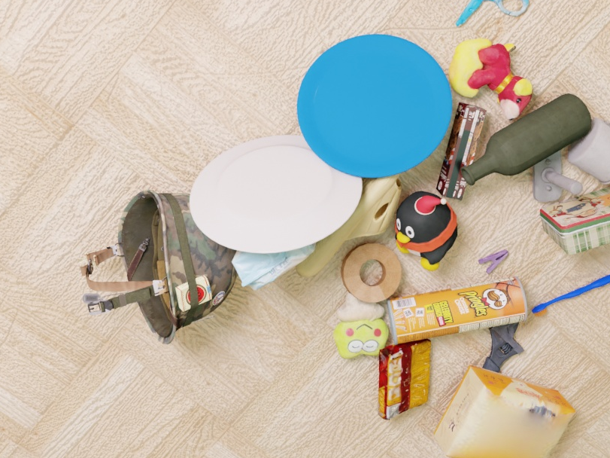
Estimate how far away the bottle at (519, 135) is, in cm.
103.6
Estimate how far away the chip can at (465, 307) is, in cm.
112.2
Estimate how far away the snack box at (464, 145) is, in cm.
106.2
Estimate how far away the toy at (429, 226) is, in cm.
105.6
